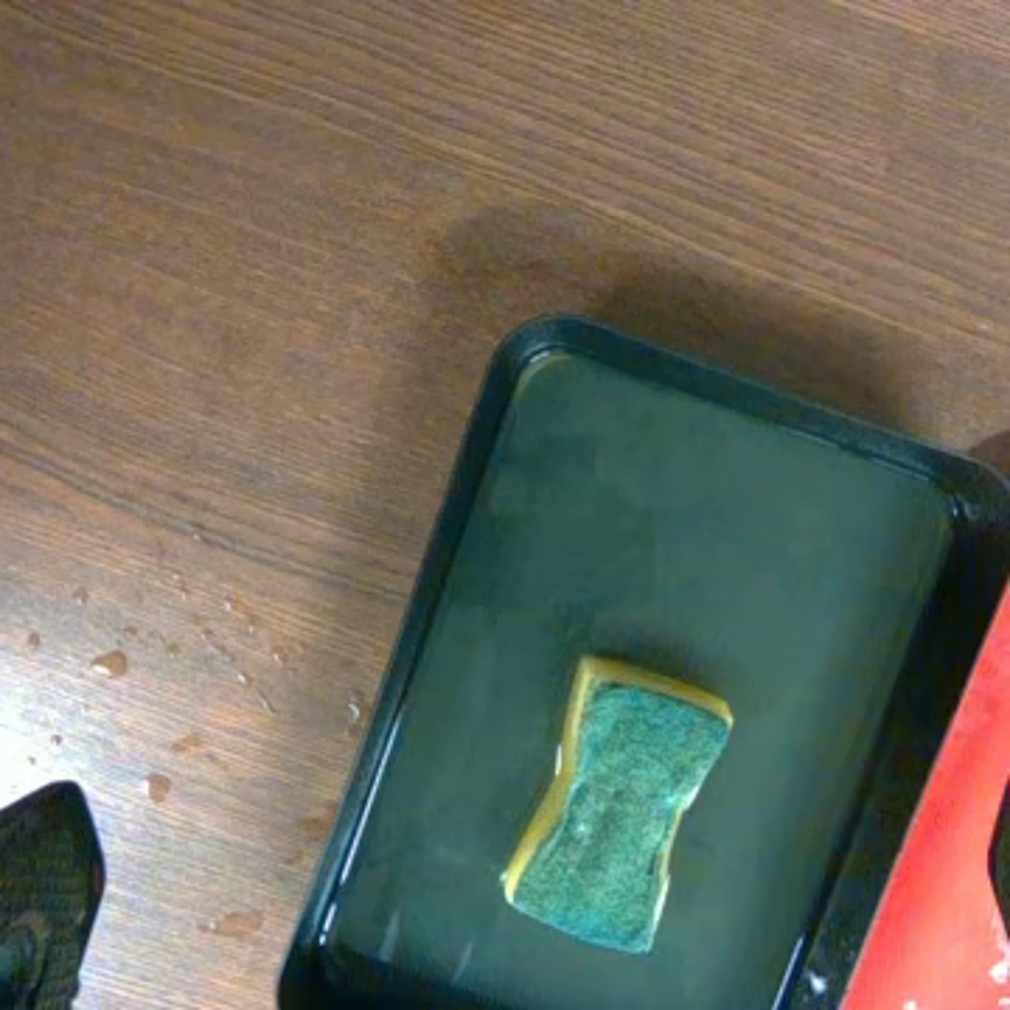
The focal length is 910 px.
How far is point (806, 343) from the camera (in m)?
0.345
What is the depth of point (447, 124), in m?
0.343
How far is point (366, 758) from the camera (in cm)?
32.0
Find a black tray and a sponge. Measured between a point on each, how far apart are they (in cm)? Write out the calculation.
Black tray: pixel (697, 531), depth ≈ 34.2 cm
Sponge: pixel (646, 728), depth ≈ 32.1 cm
Offset in the image plane ≈ 7.2 cm
Depth offset = 34.2 - 32.1 = 2.1 cm
Total distance = √(offset in the image plane² + depth offset²) = √(7.2² + 2.1²) = 7.5 cm
